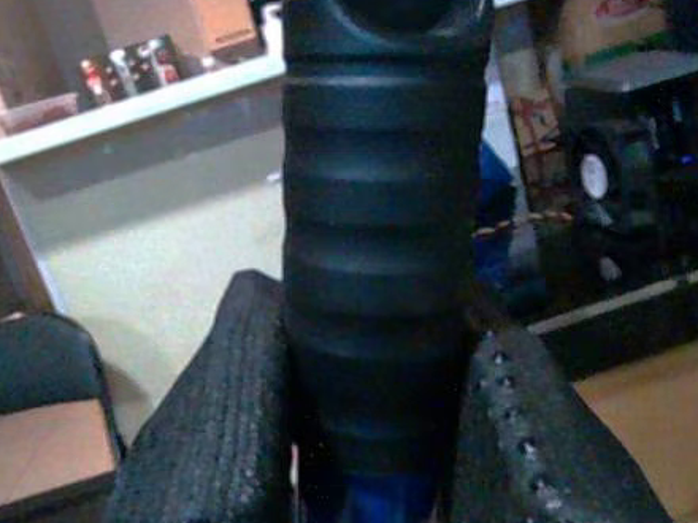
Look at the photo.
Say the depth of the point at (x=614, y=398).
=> 0.636 m.
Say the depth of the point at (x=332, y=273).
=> 0.071 m.
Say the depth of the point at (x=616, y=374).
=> 0.627 m.
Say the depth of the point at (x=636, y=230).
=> 0.707 m.
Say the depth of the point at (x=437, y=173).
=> 0.069 m.
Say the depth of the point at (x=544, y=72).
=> 1.301 m.
